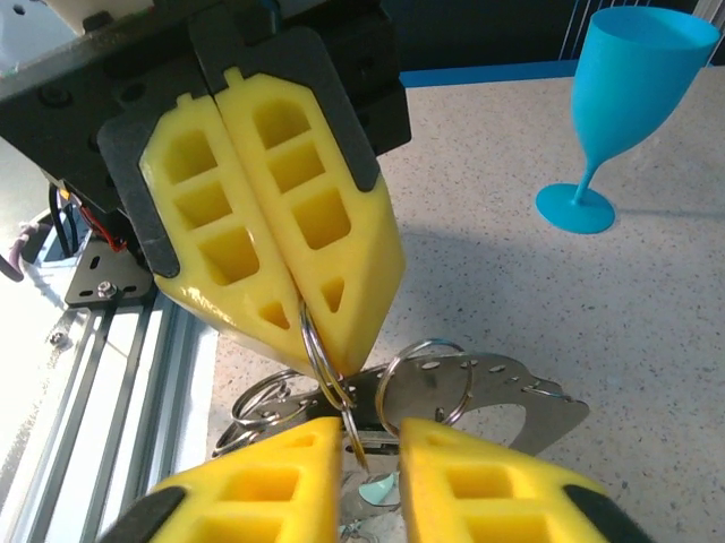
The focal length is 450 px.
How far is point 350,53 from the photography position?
0.13 metres

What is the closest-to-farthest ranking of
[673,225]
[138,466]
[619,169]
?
[138,466]
[673,225]
[619,169]

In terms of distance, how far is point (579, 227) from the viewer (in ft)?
1.35

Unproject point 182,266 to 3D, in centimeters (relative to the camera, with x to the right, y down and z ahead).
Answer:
(-3.7, -0.2, 8.9)

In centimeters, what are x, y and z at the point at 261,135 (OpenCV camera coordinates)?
(-2.2, -3.0, 9.3)

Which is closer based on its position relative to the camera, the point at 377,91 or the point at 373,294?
the point at 373,294

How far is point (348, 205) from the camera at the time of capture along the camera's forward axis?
89 mm

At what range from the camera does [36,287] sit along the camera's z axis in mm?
374

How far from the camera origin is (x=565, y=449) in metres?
0.28

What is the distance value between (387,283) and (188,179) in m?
0.05

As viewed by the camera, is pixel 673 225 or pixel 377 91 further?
pixel 673 225

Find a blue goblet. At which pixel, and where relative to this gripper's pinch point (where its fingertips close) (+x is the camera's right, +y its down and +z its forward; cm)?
(634, 102), offset (19.3, -16.0, 22.2)

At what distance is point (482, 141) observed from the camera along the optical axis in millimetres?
517

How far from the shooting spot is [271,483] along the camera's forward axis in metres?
0.07

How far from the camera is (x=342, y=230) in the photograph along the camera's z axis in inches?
3.79

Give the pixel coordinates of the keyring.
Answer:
[343, 403]

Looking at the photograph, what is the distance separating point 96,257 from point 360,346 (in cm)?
38.2

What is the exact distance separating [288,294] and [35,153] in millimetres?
78
